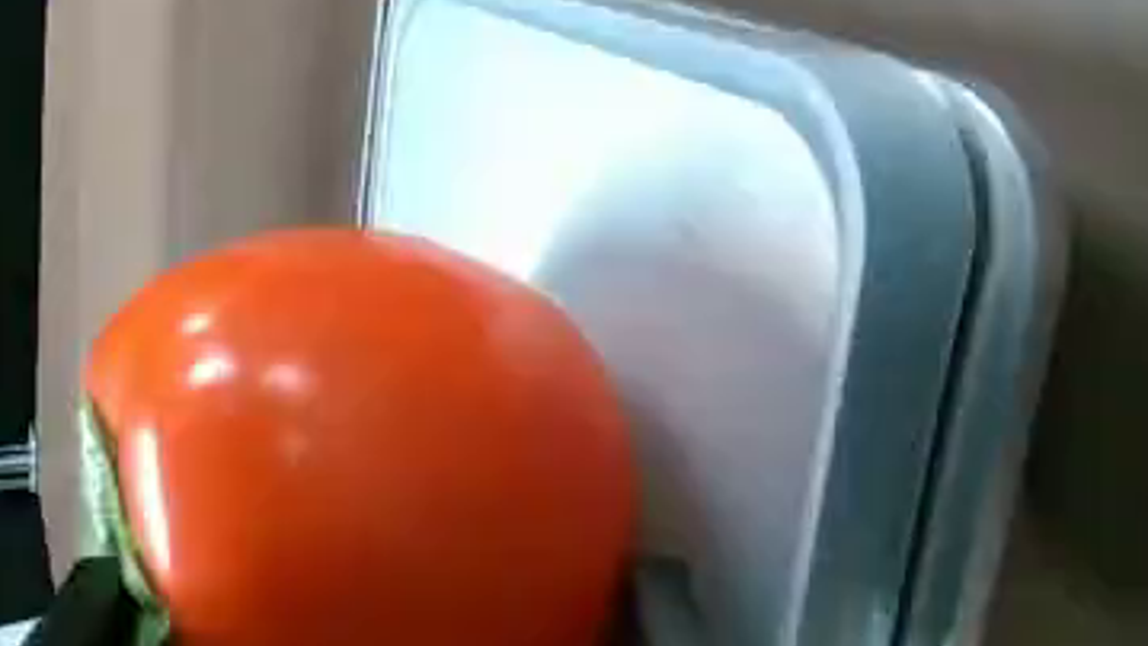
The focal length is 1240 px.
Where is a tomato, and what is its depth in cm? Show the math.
Location: (353, 558)
Opposite edges: (156, 607), (631, 535)
Size in the image = √((631 − 156)² + (607 − 535)²) = 480 px
True size ≈ 5.4 cm
Depth = focal length × true size / size in the image = 1240 × 5.4 / 480 = 13.9 cm
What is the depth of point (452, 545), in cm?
13.1
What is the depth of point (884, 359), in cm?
12.9
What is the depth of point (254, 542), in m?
0.127
